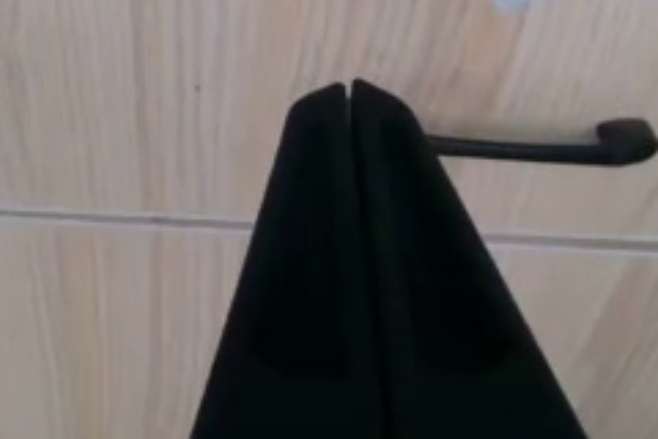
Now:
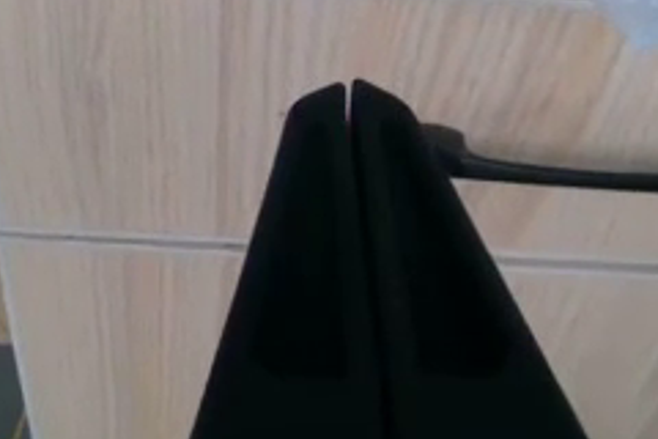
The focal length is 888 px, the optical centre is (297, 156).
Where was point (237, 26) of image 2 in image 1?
[147, 0]
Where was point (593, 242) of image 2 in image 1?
[514, 216]
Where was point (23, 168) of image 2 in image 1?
out of view
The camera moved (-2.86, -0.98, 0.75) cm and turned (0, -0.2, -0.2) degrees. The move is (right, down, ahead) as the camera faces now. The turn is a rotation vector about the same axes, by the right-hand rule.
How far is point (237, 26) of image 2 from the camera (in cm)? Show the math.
Same point in image 1: (147, 0)
Lens distortion: small
Corrected for the turn = (147, 0) rotated by (0, 0.2, 0.2) degrees = (151, 0)
Shift in x = 151 - 237 = -86 px
Pixels from centre = 151 - 297 = -146 px
Depth = (focal length * move right - pixels from centre * move ahead) / shift = (888 * (-2.86) - (-146) * 0.75) / (-86) = (-2539.68 - (-109.5)) / (-86) = -2430.18 / (-86) = 28.3 cm
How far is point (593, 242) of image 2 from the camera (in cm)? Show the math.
Same point in image 1: (514, 216)
Lens distortion: small
Corrected for the turn = (514, 216) rotated by (0, 0.2, 0.2) degrees = (517, 217)
Shift in x = 517 - 593 = -76 px
Pixels from centre = 517 - 297 = 220 px
Depth = (focal length * move right - pixels from centre * move ahead) / shift = (888 * (-2.86) - 220 * 0.75) / (-76) = (-2539.68 - 165) / (-76) = -2704.68 / (-76) = 35.6 cm
